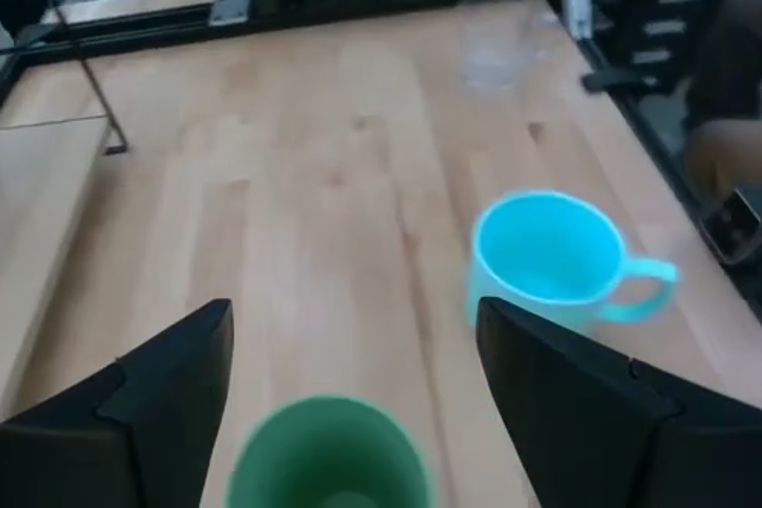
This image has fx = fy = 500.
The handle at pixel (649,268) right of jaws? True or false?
True.
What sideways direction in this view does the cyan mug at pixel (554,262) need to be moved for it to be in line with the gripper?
Left.
